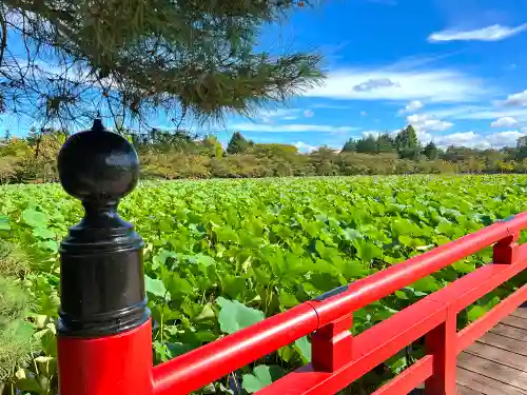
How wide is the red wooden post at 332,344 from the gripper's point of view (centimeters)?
12.2 centimeters
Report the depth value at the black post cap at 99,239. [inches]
55.4 inches
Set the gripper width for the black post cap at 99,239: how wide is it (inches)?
6.5 inches
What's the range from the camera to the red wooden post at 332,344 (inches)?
77.6 inches
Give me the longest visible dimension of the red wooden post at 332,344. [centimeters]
18.4 centimeters
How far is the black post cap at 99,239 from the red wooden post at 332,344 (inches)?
33.2 inches
